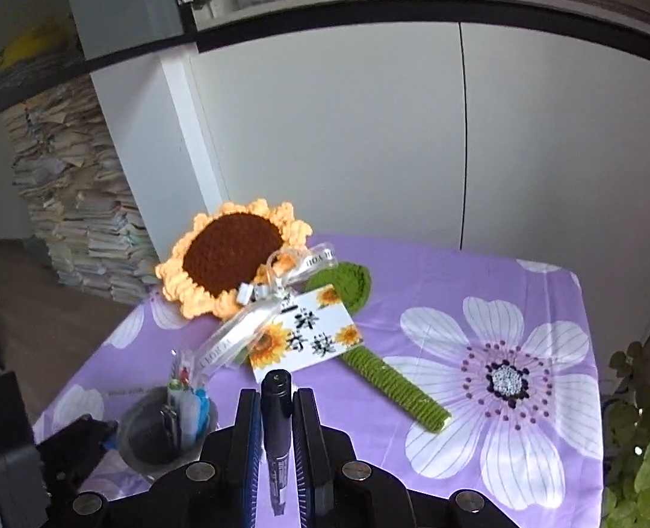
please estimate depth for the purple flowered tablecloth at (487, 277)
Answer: I'd estimate 17.5 inches.
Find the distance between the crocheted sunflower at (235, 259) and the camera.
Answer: Approximately 16.7 inches.
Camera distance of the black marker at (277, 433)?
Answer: It's 4.2 inches away.
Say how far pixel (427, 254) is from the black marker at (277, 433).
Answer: Close to 16.7 inches.
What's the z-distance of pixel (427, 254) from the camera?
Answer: 19.5 inches from the camera.
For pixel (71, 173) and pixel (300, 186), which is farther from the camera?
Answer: Pixel (71, 173) is further away.
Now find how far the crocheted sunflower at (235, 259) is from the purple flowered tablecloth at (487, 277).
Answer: Roughly 12.4 inches.
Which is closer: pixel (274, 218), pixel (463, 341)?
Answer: It's pixel (463, 341).
